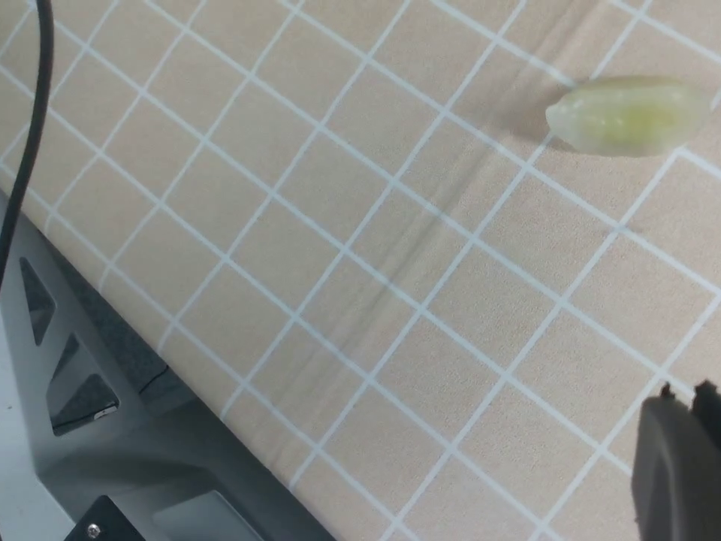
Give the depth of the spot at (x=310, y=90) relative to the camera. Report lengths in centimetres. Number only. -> 34.9
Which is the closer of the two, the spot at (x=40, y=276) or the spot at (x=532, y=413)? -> spot at (x=532, y=413)
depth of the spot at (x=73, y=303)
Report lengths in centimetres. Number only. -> 51.7
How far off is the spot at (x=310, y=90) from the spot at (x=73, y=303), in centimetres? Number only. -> 27.4
